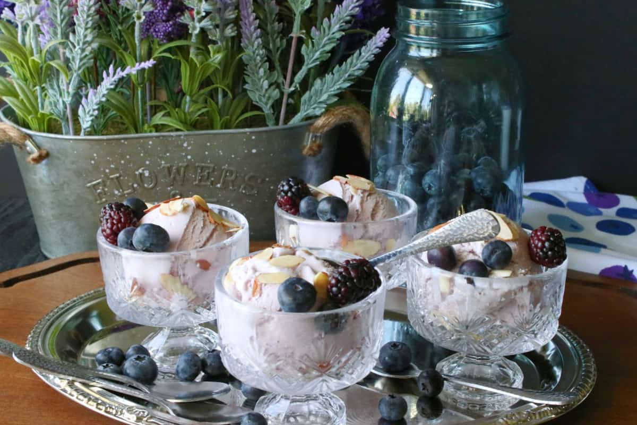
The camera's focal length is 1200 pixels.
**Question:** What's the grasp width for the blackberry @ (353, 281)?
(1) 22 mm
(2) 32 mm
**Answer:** (1)

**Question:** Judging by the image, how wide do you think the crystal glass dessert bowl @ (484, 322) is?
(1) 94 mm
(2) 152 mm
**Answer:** (1)

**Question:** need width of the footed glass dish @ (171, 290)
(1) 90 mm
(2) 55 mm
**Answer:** (1)

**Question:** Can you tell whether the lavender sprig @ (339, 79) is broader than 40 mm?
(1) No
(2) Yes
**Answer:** (1)

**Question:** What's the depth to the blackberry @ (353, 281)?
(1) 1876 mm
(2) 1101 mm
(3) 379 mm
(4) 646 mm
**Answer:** (4)

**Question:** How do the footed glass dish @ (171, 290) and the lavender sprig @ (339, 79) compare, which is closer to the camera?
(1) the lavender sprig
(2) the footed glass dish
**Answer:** (2)

